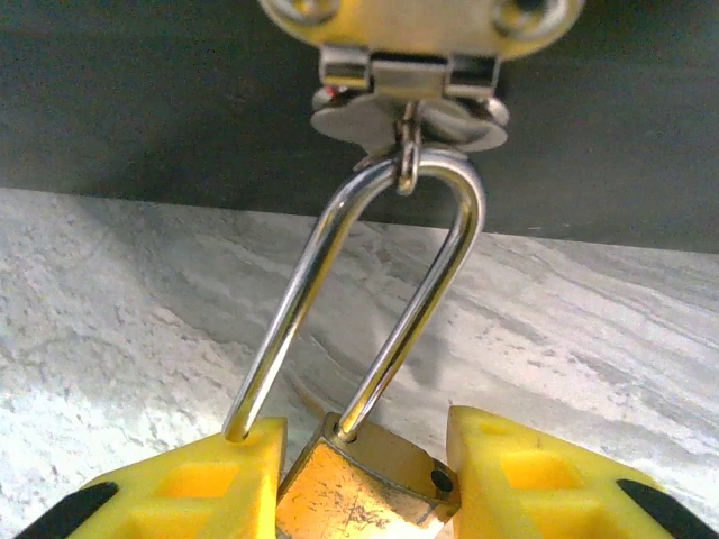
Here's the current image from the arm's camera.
sensor-to-shackle at pixel column 407, row 325 distance	70 mm
sensor-to-hasp at pixel column 403, row 85 distance	42 mm
sensor-to-padlock at pixel column 348, row 505 distance	75 mm
sensor-to-point at column 573, row 485 distance	67 mm
sensor-to-point at column 303, row 430 distance	102 mm
sensor-to-point at column 319, row 380 distance	104 mm
